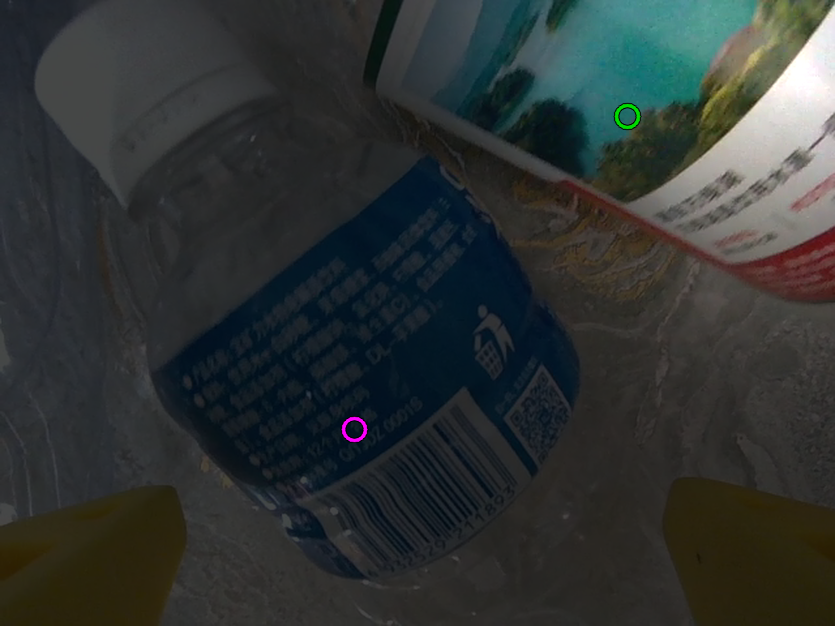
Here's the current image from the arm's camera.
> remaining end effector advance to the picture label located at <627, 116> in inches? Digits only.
0.2
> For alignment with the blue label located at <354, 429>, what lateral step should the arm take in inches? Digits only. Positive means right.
-0.4
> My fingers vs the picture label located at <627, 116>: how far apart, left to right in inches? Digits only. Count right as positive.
1.1
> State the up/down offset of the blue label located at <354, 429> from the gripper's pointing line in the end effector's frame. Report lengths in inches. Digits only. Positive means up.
1.2
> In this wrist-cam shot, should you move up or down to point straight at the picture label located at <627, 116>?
up
